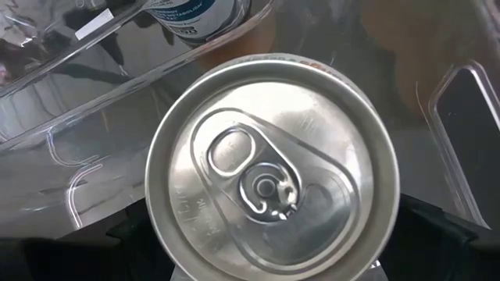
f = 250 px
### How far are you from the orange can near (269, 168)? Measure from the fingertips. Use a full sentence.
The Euclidean distance from the gripper fingertips to the orange can near (269, 168) is 1.8 inches.

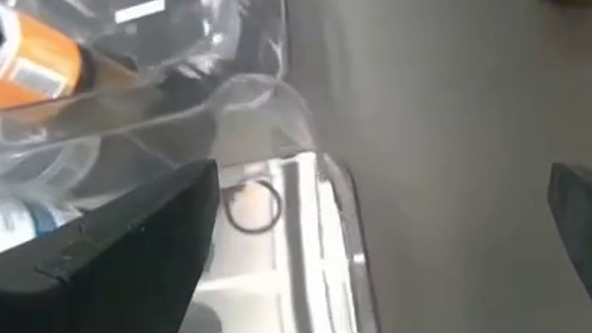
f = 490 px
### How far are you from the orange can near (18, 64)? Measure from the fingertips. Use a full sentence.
The Euclidean distance from the gripper fingertips to the orange can near (18, 64) is 9.9 inches.

